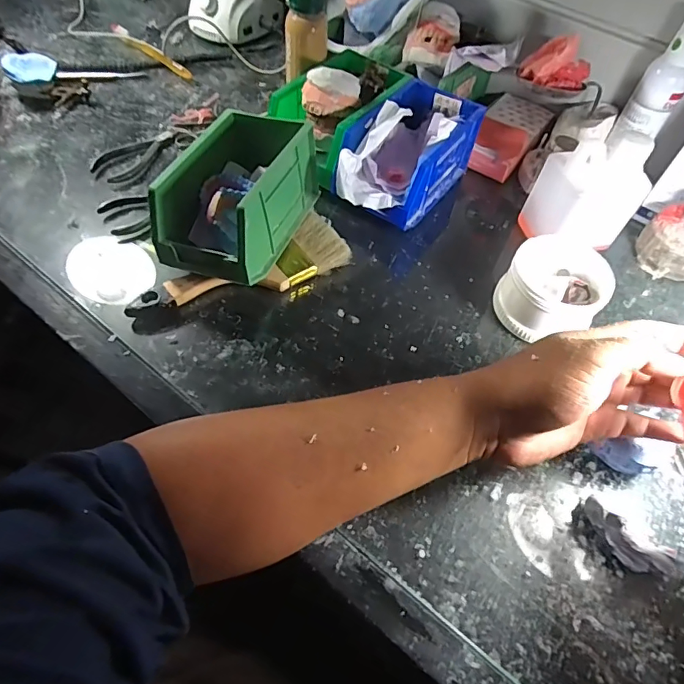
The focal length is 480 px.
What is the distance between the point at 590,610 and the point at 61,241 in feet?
1.87

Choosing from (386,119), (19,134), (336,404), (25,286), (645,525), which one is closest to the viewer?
(336,404)

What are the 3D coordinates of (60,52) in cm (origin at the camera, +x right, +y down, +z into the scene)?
(-40.5, -41.7, 68.5)

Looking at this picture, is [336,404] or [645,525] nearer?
[336,404]

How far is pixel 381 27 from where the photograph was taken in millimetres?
602

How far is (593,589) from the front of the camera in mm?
348

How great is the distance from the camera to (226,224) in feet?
1.47

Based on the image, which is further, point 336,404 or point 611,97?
point 611,97

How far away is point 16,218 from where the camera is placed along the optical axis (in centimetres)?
50.8

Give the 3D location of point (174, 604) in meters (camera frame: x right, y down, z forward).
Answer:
(-0.102, 0.160, 0.290)

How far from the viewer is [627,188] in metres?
0.48

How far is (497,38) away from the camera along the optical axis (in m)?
0.63

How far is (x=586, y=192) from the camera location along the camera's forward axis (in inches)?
18.58

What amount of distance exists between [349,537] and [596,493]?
8.09 inches

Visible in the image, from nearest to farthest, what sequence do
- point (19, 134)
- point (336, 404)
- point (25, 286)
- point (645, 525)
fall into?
point (336, 404) → point (645, 525) → point (25, 286) → point (19, 134)

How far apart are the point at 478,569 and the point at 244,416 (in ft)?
0.68

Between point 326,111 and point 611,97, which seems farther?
point 611,97

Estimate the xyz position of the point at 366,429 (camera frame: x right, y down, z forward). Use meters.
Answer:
(0.016, 0.057, 0.307)

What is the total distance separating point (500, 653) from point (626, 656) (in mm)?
88

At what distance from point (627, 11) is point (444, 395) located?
0.54 metres

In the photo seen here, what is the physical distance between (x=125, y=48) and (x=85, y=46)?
0.05 m

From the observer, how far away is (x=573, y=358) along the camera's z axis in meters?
0.30

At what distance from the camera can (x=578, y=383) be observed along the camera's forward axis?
0.29 m
